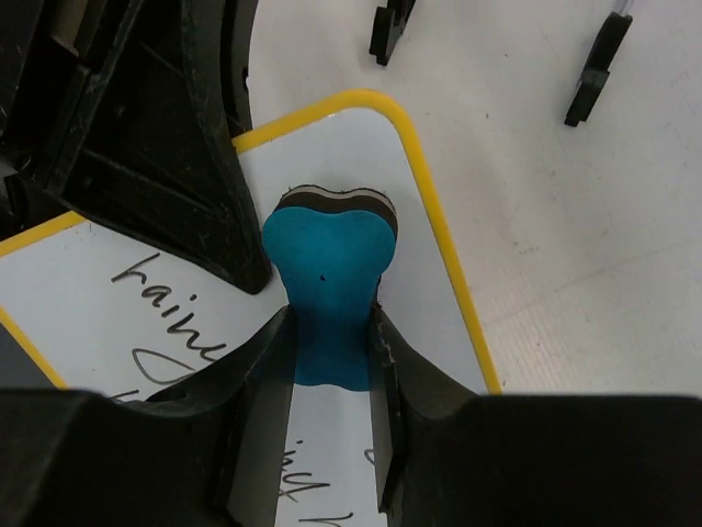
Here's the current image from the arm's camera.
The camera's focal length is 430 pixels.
**Question:** Compute the depth of the eraser @ (329,275) in camera coordinates. Use a full sentence.
**Answer:** The distance from the camera to the eraser @ (329,275) is 0.125 metres.

**Question:** Would you say the surface at (338,251) sits under 0.3 metres away from the camera? Yes or no?
**Answer:** yes

**Question:** depth of the surface at (32,154)
Use a full sentence.
**Answer:** The camera sees the surface at (32,154) at a depth of 0.138 metres.

**Question:** What depth would a depth sensor at the camera report for the surface at (597,453)? Use a full sentence.
**Answer:** From the lens, the surface at (597,453) is about 0.031 metres away.

**Question:** Give the depth of the surface at (287,87) relative to the camera. Use a full sentence.
**Answer:** The scene depth at the surface at (287,87) is 0.351 metres.

**Question:** Tell me the distance from the viewpoint to the surface at (3,338). Use a full sentence.
**Answer:** From where the picture was taken, the surface at (3,338) is about 0.396 metres away.

**Question:** Depth of the surface at (188,382) from the viewer? Use a full sentence.
**Answer:** The image puts the surface at (188,382) at a depth of 0.084 metres.

**Question:** What's the distance from my viewpoint to the surface at (484,51)? Use a full sentence.
**Answer:** The surface at (484,51) sits 0.314 metres from the camera.

